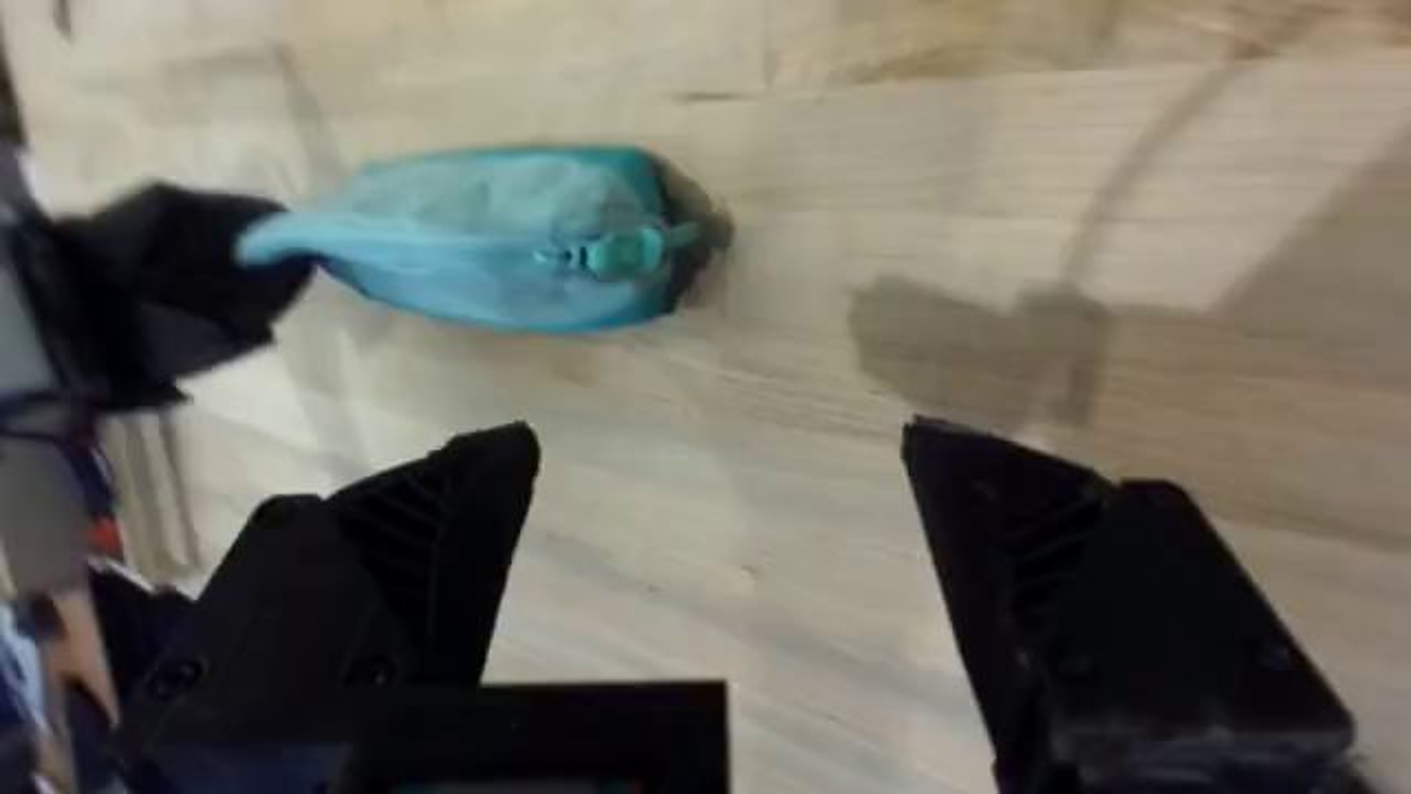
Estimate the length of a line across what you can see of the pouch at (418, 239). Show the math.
Physical span ≈ 22.9 cm
Opposite edges: (241, 239), (728, 239)
Apparent span = 728 - 241 = 487 px
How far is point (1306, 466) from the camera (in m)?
0.239
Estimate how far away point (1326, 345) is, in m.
0.230
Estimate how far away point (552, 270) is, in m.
0.311
